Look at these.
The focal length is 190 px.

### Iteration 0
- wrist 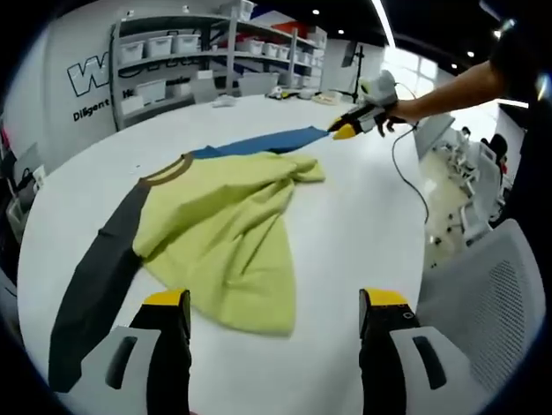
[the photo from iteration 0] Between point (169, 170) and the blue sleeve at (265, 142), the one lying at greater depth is the blue sleeve at (265, 142).

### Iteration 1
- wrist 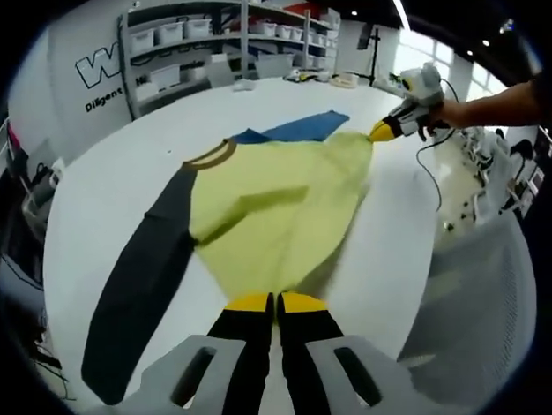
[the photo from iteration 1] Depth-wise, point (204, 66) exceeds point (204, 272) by 138.4 cm.
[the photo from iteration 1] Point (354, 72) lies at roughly 149.4 cm from the camera.

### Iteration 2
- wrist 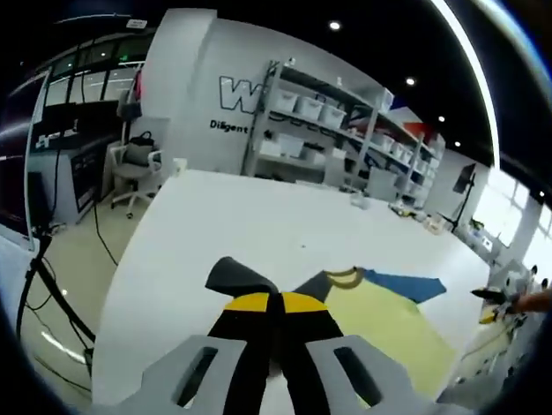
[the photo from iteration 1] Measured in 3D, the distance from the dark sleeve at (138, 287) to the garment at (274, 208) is 23.1 cm.
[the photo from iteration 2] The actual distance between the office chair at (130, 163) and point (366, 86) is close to 373.4 cm.
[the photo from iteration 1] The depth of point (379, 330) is 15.8 cm.
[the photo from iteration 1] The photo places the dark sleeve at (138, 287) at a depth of 18.3 cm.
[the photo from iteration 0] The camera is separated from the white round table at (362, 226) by 26.3 cm.
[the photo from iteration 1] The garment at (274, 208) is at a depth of 27.8 cm.
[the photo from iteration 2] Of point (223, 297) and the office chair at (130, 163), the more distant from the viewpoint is the office chair at (130, 163).
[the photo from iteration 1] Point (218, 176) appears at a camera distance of 33.2 cm.
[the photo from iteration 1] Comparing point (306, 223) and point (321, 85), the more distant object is point (321, 85).
